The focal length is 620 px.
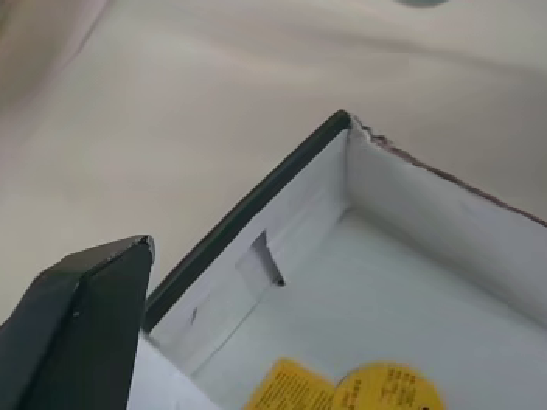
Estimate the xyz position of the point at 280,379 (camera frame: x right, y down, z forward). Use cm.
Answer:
(0.3, 6.8, 23.7)

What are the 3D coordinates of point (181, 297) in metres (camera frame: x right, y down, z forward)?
(-0.031, 0.031, 0.207)

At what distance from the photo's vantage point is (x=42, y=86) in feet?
1.193

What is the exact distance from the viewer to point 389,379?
0.724 feet

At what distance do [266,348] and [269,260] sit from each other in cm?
3.7

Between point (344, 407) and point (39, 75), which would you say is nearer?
point (344, 407)

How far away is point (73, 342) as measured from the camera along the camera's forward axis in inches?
2.79

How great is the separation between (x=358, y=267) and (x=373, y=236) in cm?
1.7

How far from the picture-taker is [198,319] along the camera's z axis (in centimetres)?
22.7

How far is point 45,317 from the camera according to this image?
0.070m

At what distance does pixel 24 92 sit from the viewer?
363mm

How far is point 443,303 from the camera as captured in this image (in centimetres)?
25.8

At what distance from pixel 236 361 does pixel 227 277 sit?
4.2 centimetres

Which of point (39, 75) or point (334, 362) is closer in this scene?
point (334, 362)

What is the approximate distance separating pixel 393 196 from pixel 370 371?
74 millimetres

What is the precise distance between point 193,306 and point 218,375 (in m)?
0.043

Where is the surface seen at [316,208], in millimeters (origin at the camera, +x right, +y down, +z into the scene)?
(18, 2, 257)

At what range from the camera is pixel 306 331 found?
25.4 centimetres

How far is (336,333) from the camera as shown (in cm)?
25.2

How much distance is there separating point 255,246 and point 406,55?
0.173 m
